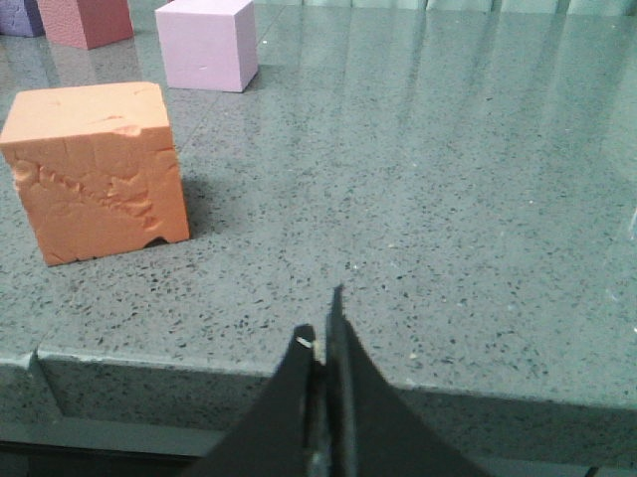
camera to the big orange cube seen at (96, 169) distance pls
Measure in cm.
20cm
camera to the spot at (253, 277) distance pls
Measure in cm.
22cm
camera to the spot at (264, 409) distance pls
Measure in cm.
8cm
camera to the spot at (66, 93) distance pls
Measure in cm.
23cm
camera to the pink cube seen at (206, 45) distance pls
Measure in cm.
38cm
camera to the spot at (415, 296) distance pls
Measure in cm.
21cm
